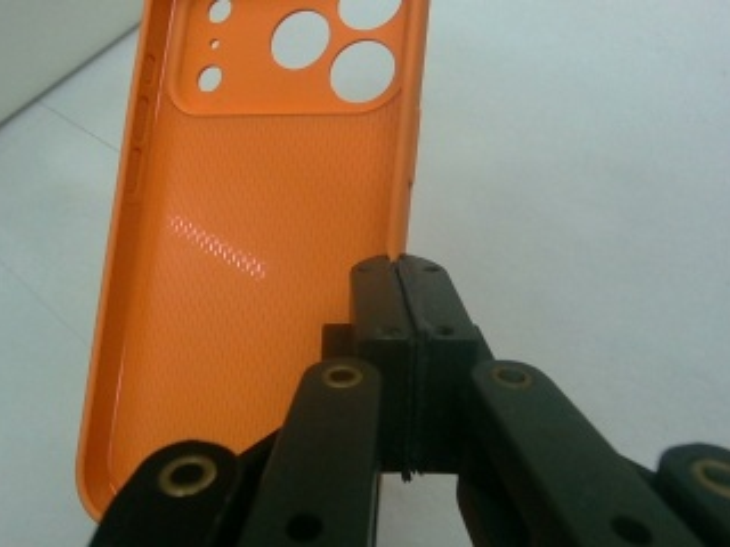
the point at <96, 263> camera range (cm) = 25.7
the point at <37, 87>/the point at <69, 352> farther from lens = point at <37, 87>
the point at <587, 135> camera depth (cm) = 25.5
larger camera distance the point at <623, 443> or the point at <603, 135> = point at <603, 135>
